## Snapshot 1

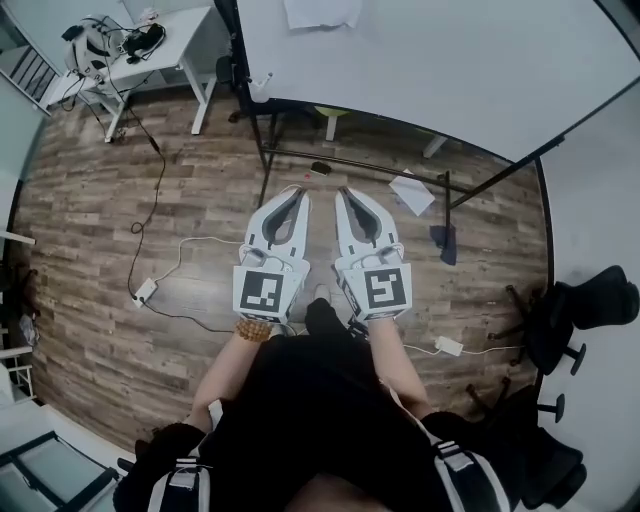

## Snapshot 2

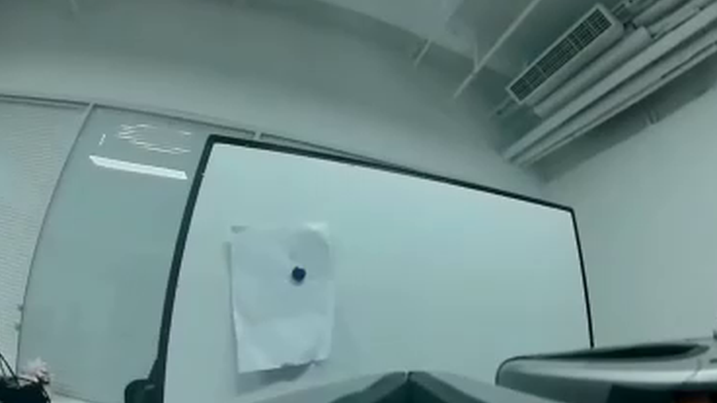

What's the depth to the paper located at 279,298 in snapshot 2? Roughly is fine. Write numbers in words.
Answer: Fifty-six centimetres
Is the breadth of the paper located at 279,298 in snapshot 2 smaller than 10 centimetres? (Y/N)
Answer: N
